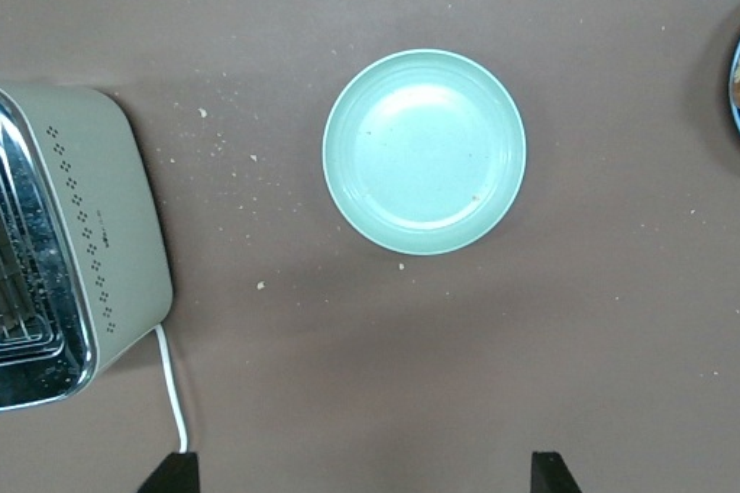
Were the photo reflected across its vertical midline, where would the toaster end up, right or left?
right
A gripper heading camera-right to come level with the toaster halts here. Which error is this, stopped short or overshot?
overshot
